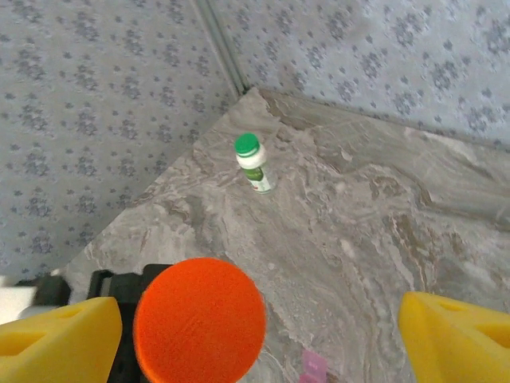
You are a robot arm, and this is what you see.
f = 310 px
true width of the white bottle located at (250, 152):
4cm
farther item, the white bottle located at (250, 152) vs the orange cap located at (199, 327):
the white bottle
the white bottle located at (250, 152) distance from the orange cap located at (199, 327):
39cm
